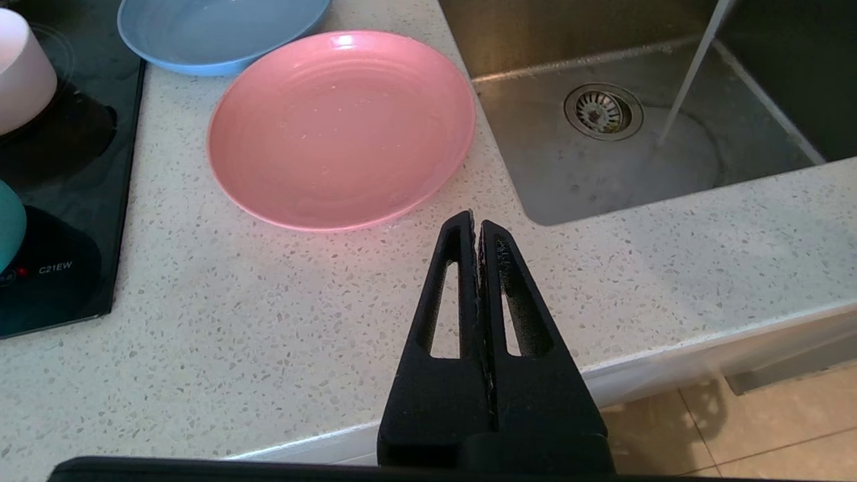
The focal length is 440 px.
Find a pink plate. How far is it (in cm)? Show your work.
Pixel: (343, 119)
Opposite edges: (208, 142), (474, 118)
Span in the image = √((474 − 208)² + (142 − 118)²) = 267 px
Actual span ≈ 20.6 cm
Distance = focal length × actual span ÷ span in the image = 440 × 20.6 ÷ 267 = 33.9 cm
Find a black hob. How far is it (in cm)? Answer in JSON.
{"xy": [67, 152], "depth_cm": 36.7}
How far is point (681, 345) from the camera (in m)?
0.265
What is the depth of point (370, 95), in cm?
38.6
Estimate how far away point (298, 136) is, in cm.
36.6
